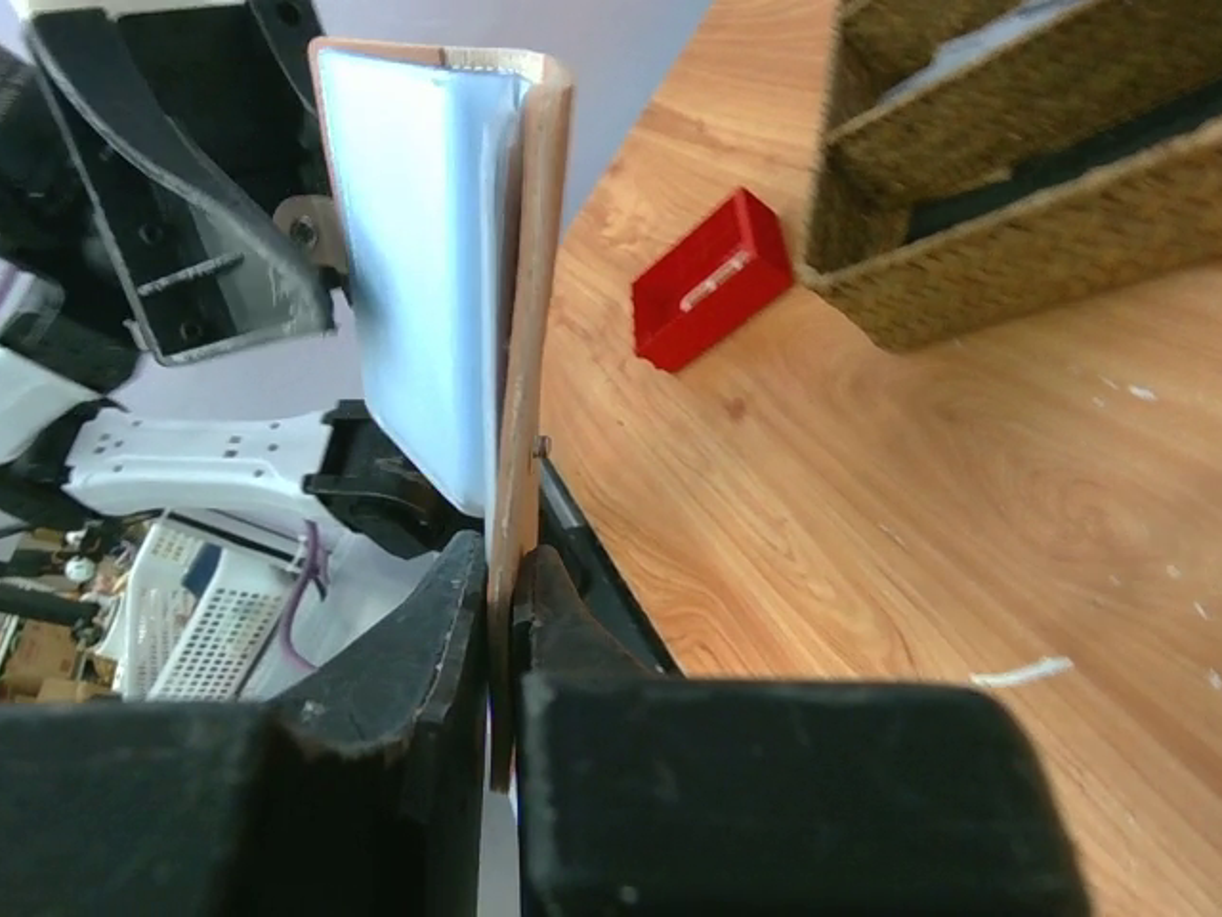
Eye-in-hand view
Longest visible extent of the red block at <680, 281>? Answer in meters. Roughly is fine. 0.11
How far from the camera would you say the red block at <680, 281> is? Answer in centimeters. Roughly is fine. 52
